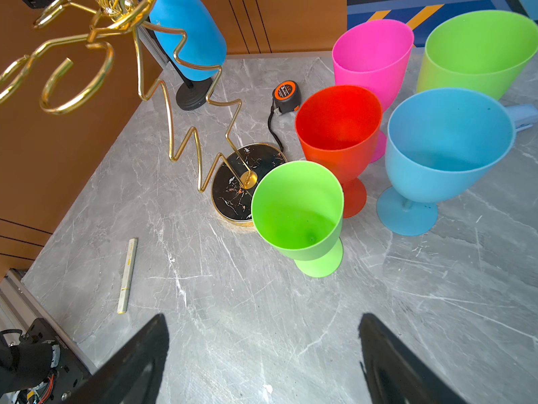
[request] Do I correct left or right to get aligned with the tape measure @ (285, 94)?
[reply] right
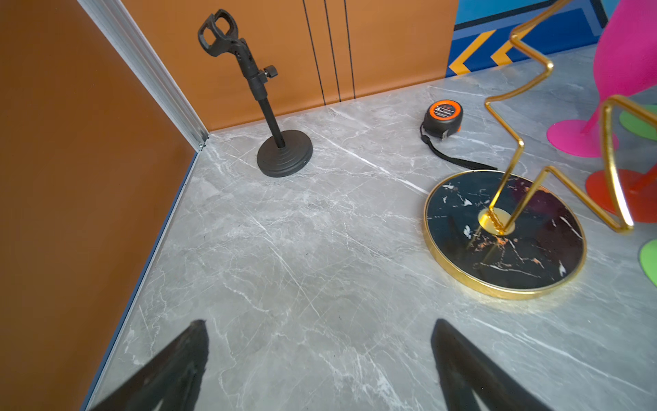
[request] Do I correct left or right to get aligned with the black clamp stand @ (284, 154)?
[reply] left
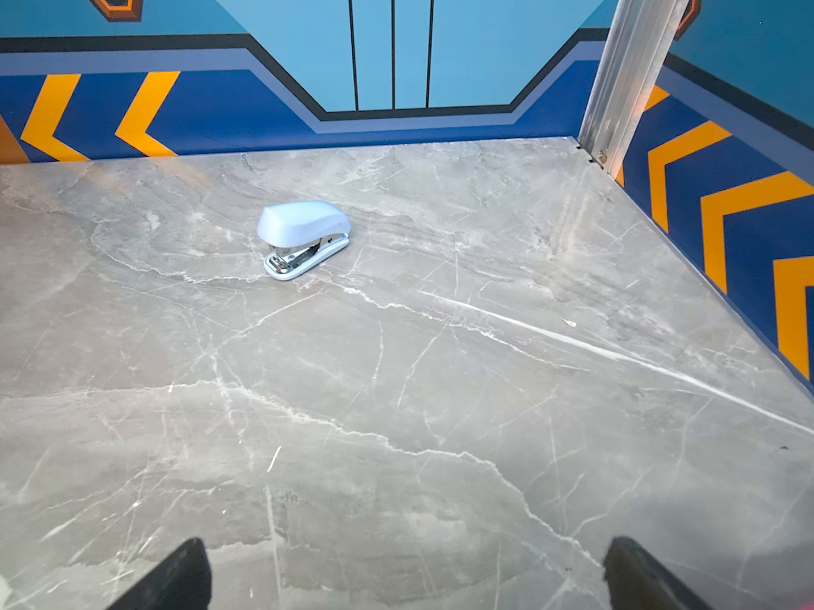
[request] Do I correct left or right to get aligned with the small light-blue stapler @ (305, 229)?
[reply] left
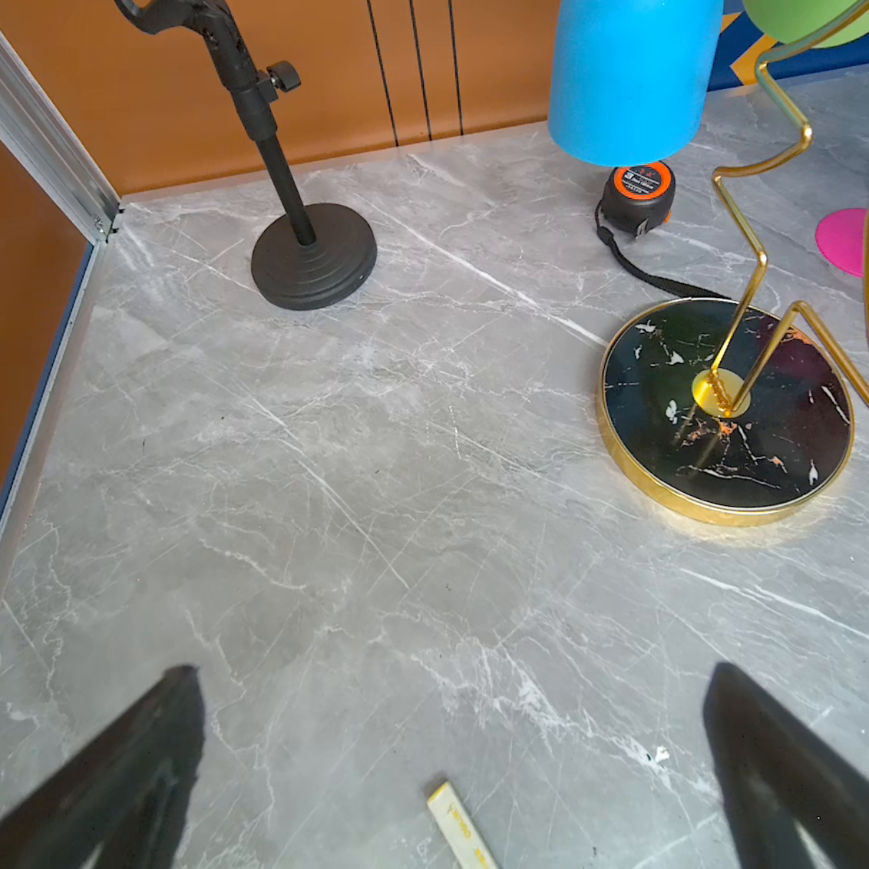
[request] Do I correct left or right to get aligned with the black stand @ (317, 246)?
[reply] left
